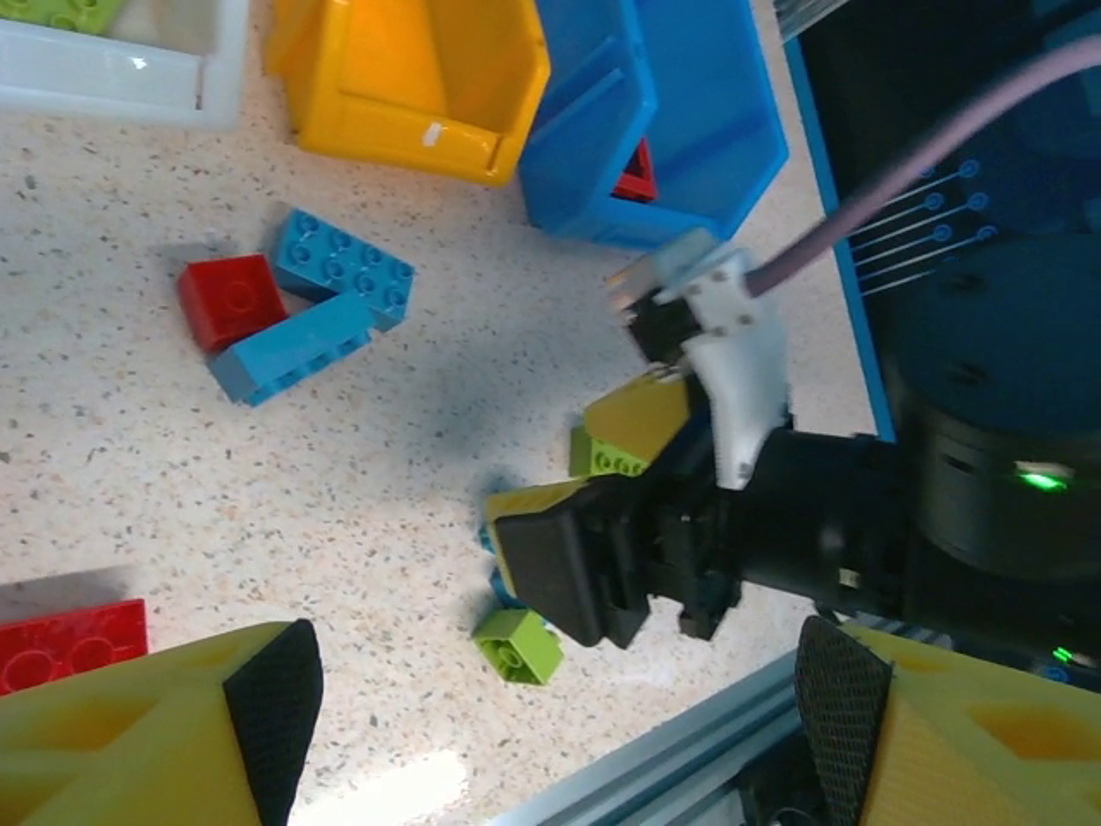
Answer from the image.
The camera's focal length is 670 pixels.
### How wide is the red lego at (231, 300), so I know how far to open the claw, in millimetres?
37 mm.

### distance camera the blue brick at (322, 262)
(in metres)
0.302 m.

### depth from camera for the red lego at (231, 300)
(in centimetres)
26.9 cm.

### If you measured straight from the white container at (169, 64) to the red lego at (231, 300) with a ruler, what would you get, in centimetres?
8.9 cm.

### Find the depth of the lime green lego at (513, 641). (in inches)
12.3 in.

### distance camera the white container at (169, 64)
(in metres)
0.249 m.

